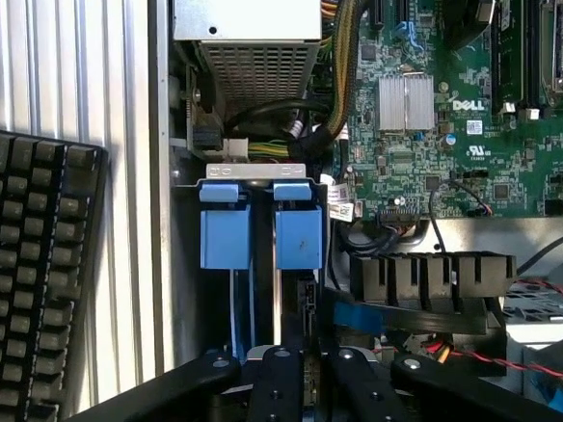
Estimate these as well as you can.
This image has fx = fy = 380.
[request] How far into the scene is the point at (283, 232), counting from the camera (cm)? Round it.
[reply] 17 cm
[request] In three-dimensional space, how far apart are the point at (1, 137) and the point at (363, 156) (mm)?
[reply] 286 mm
